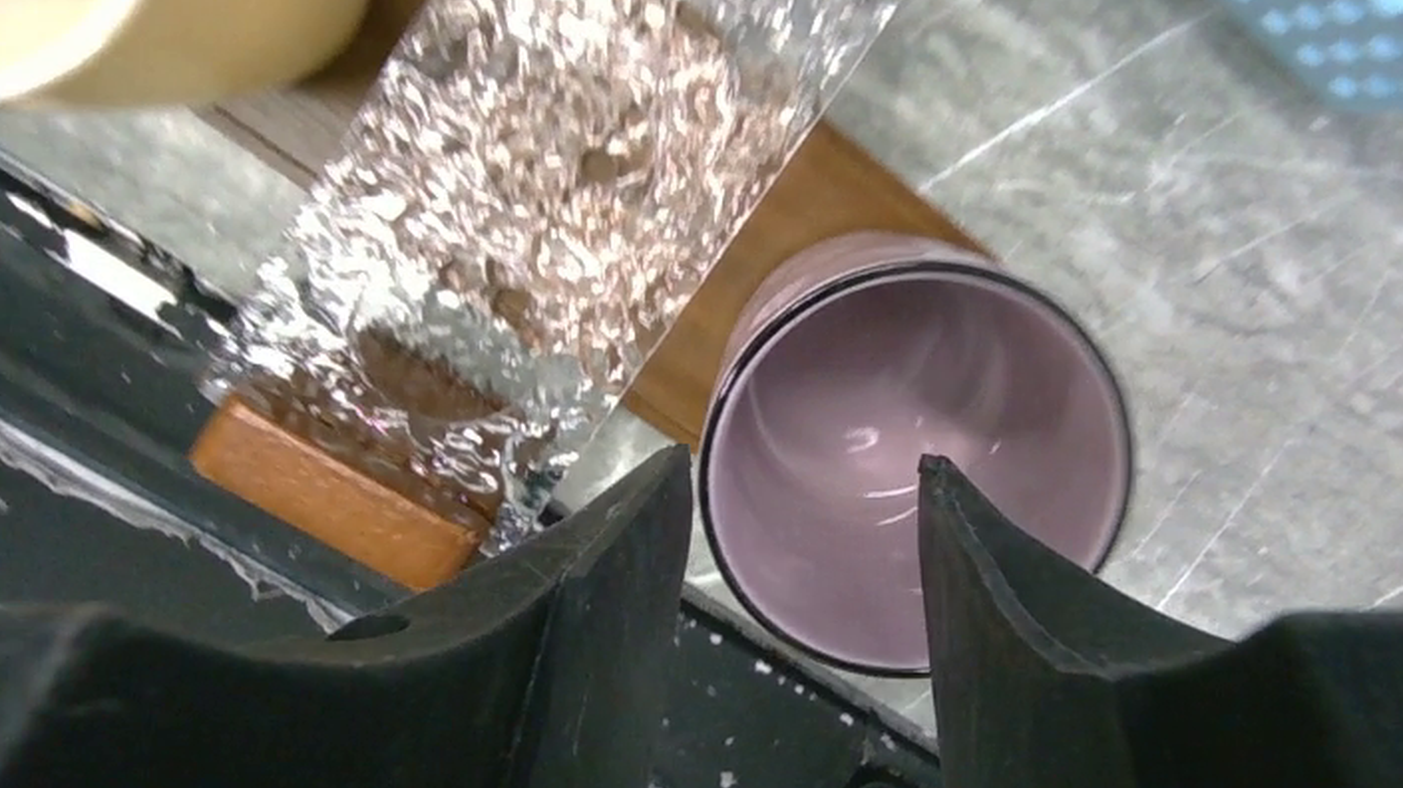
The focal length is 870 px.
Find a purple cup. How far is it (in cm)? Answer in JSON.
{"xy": [902, 355], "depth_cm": 24.8}
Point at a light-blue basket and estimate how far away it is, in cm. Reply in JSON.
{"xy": [1400, 30], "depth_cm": 20.4}
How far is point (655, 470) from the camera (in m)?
0.13
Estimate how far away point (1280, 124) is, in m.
0.28
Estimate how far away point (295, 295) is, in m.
0.18
